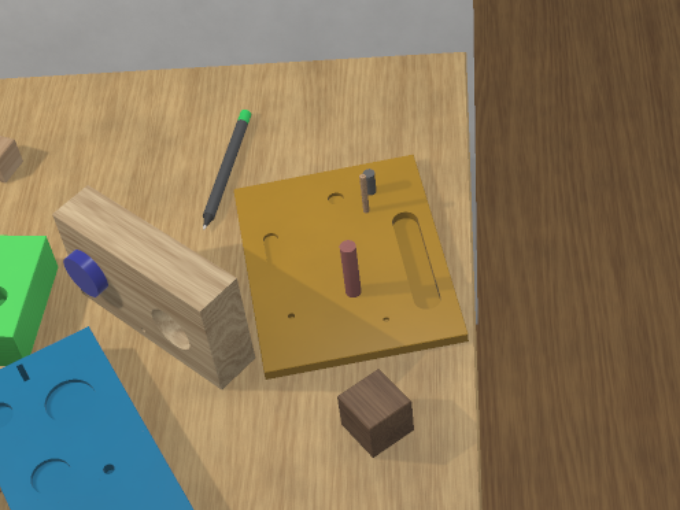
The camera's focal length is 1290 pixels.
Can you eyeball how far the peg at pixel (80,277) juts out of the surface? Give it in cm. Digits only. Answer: 1
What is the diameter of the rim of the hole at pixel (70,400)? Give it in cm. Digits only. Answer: 4
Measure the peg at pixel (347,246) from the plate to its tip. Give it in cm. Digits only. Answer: 5
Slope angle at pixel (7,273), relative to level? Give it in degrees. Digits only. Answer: 0
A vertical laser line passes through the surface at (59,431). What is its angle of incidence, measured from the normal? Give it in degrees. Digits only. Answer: 0
